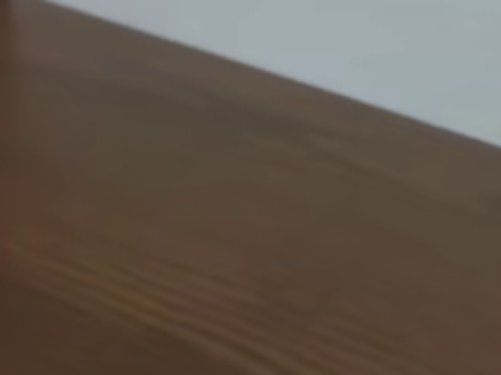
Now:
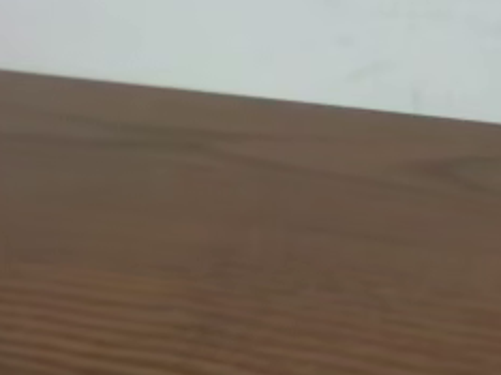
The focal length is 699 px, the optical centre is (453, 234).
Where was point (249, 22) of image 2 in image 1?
[360, 26]
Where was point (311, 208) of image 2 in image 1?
[386, 218]
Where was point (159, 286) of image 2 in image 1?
[231, 261]
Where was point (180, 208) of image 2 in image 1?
[262, 191]
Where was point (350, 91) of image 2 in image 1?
[441, 111]
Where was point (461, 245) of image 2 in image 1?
out of view
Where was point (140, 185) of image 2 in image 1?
[228, 160]
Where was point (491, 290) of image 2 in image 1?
out of view
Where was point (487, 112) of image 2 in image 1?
out of view
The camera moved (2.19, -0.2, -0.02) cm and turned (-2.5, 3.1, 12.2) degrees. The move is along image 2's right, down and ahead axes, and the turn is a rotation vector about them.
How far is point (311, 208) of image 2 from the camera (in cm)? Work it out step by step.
In image 1: (386, 218)
Lens distortion: small
With the camera's turn undone = (386, 218) rotated by (2.5, -3.1, -12.2) degrees = (343, 206)
Parallax in x = 343 - 311 = 32 px
Pixels from centre = 343 - 453 = -110 px
Depth = (focal length · move right - pixels from centre · move ahead) / parallax = (699 · 2.19 - (-110) · (-0.02)) / 32 = (1530.81 - 2.2) / 32 = 1528.61 / 32 = 47.8 cm
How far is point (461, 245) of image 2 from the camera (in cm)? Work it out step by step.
In image 1: out of view, so can't triangulate
Depth ≈ 44.7 cm
